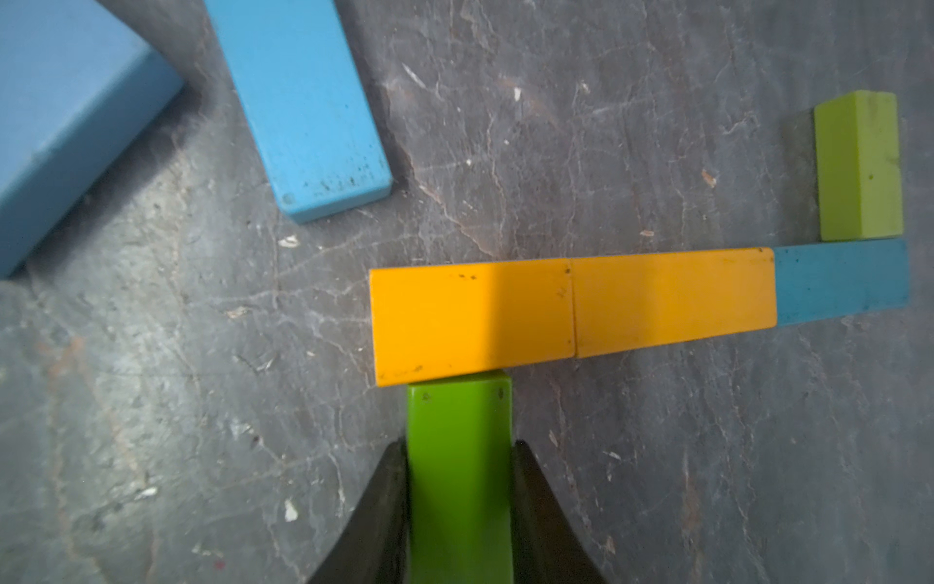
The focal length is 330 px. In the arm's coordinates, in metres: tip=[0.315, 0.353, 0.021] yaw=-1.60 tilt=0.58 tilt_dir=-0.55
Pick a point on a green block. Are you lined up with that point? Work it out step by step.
Green block: at (841, 132)
Spot straight below the gripper: (461, 469)
Gap right in the image ≈ 0.175 m
Gap up in the image ≈ 0.116 m
Image right, in the arm's axes = (cos(yaw), sin(yaw)) = (cos(-1.60), sin(-1.60)) = (-0.029, -1.000)
Image up, in the arm's axes = (-sin(yaw), cos(yaw)) = (1.000, -0.029)
Move = gap right × image right + gap up × image up = 0.175 × (-0.029, -1.000) + 0.116 × (1.000, -0.029) = (0.111, -0.178) m
Target = tip + move = (0.315, 0.353) + (0.111, -0.178) = (0.426, 0.175) m
Length of the move = √(0.111² + (-0.178)²) = 0.210 m
Lined up (within 0.02 m)? 0.210 ≥ 0.02, so no
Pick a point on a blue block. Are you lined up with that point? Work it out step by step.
Blue block: at (283, 43)
Spot straight below the gripper: (461, 469)
Gap right in the image ≈ -0.048 m
Gap up in the image ≈ 0.105 m
Image right, in the arm's axes = (cos(yaw), sin(yaw)) = (cos(-1.60), sin(-1.60)) = (-0.029, -1.000)
Image up, in the arm's axes = (-sin(yaw), cos(yaw)) = (1.000, -0.029)
Move = gap right × image right + gap up × image up = -0.048 × (-0.029, -1.000) + 0.105 × (1.000, -0.029) = (0.106, 0.045) m
Target = tip + move = (0.315, 0.353) + (0.106, 0.045) = (0.421, 0.398) m
Length of the move = √(0.106² + 0.045²) = 0.115 m
Lined up (within 0.02 m)? 0.115 ≥ 0.02, so no
